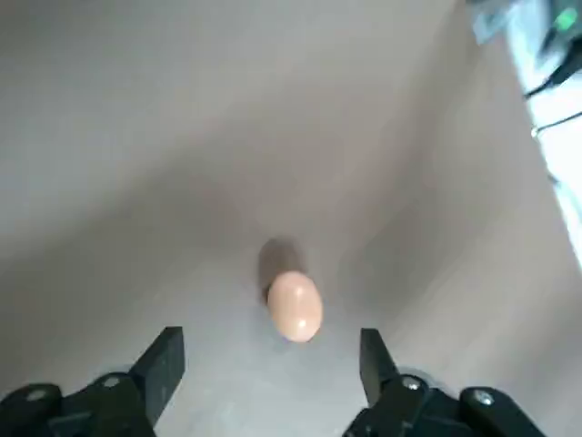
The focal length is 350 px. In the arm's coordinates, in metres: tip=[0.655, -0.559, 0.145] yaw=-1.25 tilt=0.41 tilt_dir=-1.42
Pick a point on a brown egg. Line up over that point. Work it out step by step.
Brown egg: at (294, 300)
Where the gripper would land: (216, 255)
Offset right in the picture ~ 0.047 m
Offset up in the picture ~ -0.027 m
Picture right, in the arm's axes = (cos(yaw), sin(yaw)) = (cos(-1.25), sin(-1.25)) = (0.315, -0.949)
Picture up, in the arm's axes = (-sin(yaw), cos(yaw)) = (0.949, 0.315)
Move = offset right * picture right + offset up * picture up = 0.047 * (0.315, -0.949) + (-0.027) * (0.949, 0.315) = (-0.011, -0.053) m
Target = tip + move = (0.655, -0.559) + (-0.011, -0.053) = (0.644, -0.612) m
Distance to move = sqrt((-0.011)**2 + (-0.053)**2) = 0.054 m
Lined up before the move (within 0.02 m)? 0.054 >= 0.02, so no
